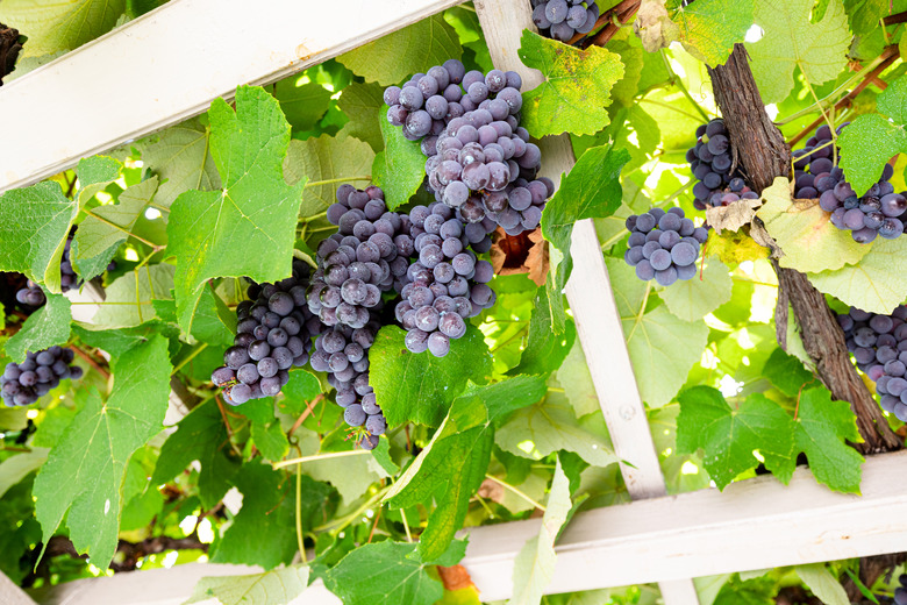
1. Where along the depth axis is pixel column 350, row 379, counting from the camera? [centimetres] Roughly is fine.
Approx. 60 cm
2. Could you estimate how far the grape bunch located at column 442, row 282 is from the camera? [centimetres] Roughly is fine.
Approx. 54 cm
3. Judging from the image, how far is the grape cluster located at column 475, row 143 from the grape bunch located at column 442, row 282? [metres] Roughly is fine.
Approx. 0.11 m
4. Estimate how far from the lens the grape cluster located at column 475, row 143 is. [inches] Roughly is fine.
Approx. 20 in
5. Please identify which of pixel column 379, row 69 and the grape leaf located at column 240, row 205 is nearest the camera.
The grape leaf located at column 240, row 205
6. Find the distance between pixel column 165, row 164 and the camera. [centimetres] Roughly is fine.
Approx. 76 cm
